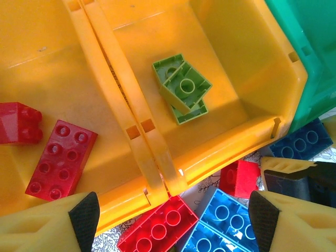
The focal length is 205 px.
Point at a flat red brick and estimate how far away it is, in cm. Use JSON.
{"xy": [61, 159], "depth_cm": 16.7}
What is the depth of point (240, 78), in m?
0.198
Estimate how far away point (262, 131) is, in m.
0.170
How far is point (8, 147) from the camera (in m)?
0.179
